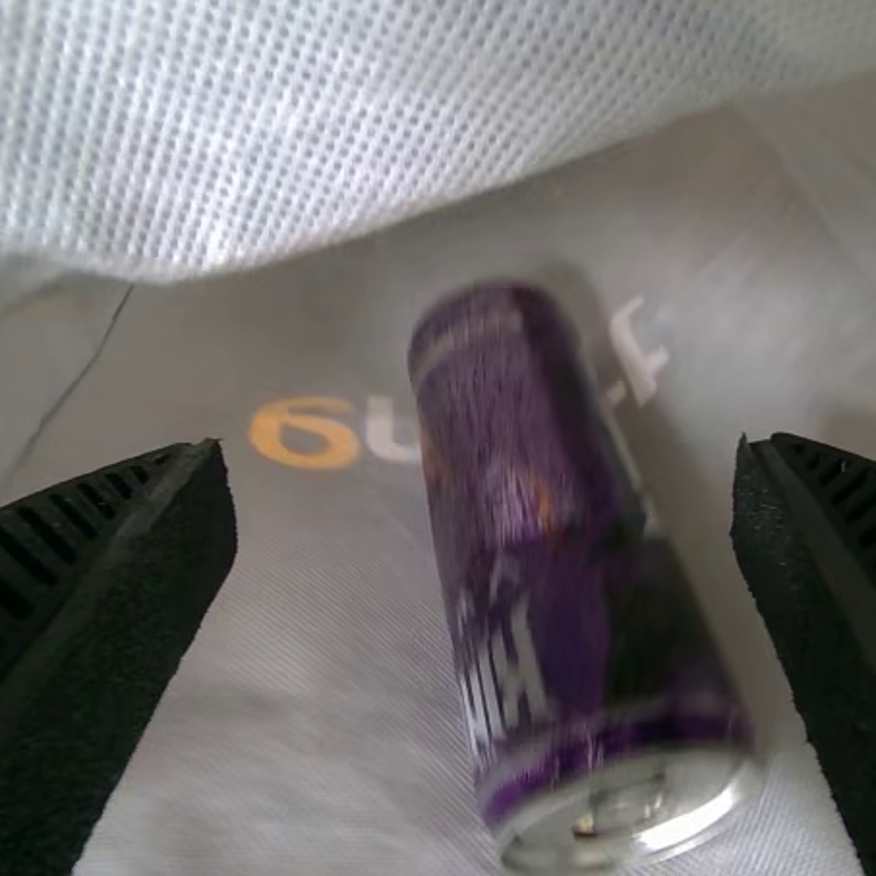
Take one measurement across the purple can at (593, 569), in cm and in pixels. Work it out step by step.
Real size ≈ 5.2 cm
Endpoints: (443, 594), (678, 555)
Size in the image = √((678 − 443)² + (594 − 555)²) = 238 px
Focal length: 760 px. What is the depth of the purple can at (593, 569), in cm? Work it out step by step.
Depth = focal length × real size ÷ size in the image = 760 × 5.2 ÷ 238 = 16.6 cm
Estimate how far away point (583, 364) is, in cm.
21.9
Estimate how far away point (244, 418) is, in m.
0.27
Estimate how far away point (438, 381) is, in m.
0.21
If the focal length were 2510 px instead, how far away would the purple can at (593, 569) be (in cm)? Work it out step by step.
Depth = focal length × real size ÷ size in the image = 2510 × 5.2 ÷ 238 = 54.8 cm
